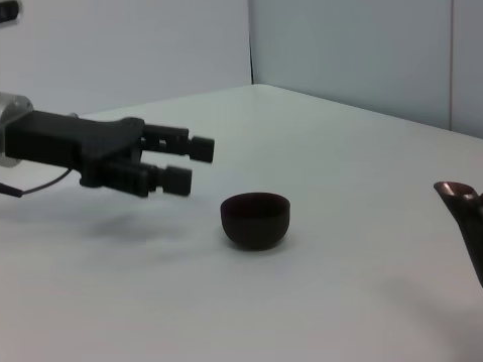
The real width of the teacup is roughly 4.8 cm.
